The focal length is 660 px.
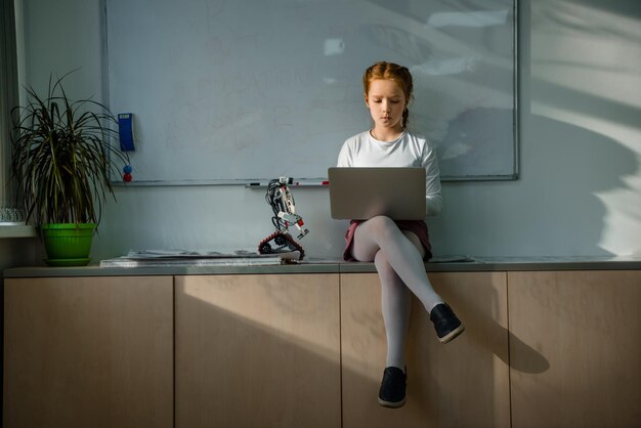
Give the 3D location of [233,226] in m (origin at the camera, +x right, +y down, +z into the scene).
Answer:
(-0.36, 0.05, 2.76)

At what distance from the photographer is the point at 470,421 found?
2.31m

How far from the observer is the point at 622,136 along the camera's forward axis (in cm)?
274

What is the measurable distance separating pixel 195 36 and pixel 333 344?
1401 millimetres

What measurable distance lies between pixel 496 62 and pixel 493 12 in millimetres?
209

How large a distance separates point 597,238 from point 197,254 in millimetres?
1641

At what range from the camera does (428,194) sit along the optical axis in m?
2.52

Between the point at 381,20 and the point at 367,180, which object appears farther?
the point at 381,20

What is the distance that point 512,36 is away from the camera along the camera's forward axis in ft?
8.96

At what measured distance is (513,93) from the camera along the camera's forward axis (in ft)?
8.97

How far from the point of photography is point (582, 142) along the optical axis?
2.75 metres

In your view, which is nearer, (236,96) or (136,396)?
(136,396)

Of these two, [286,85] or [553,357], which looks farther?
[286,85]

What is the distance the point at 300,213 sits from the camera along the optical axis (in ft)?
9.02

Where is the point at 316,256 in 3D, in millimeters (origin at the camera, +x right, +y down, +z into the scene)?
(-15, 178, 2746)

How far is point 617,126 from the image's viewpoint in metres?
2.74

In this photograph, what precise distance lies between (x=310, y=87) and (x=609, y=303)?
1.42 meters

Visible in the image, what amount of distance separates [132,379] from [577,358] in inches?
61.8

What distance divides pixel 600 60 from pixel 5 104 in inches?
94.4

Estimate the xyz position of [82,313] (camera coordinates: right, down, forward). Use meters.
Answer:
(-0.84, 0.35, 2.32)

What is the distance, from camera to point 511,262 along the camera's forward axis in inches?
92.7
